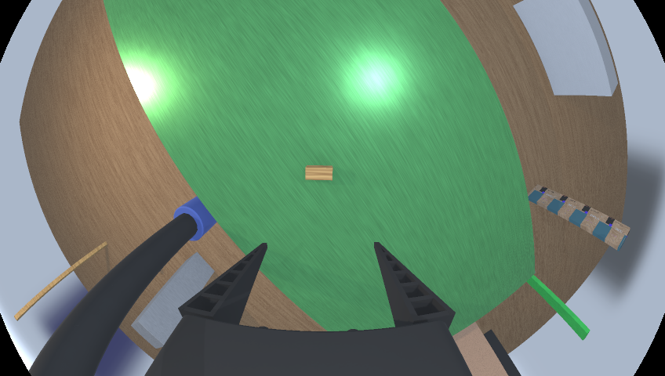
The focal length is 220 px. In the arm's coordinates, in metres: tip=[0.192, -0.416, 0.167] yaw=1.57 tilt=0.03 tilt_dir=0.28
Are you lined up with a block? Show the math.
Block: pixel (318, 172)
Going straight down, the gripper lands at: (324, 176)
Error right in the image ≈ -0.010 m
Error up in the image ≈ 0.007 m
Image right, in the arm's axes = (cos(yaw), sin(yaw)) = (cos(1.57), sin(1.57)) = (0.001, 1.000)
Image up, in the arm's axes = (-sin(yaw), cos(yaw)) = (-1.000, 0.001)
Move = error right × image right + error up × image up = -0.010 × (0.001, 1.000) + 0.007 × (-1.000, 0.001) = (-0.007, -0.010) m
New position = tip + move = (0.192, -0.416) + (-0.007, -0.010) = (0.185, -0.426) m
Distance to move = √((-0.007)² + (-0.010)²) = 0.012 m
Lined up (within 0.02 m)? 0.012 < 0.02, so yes
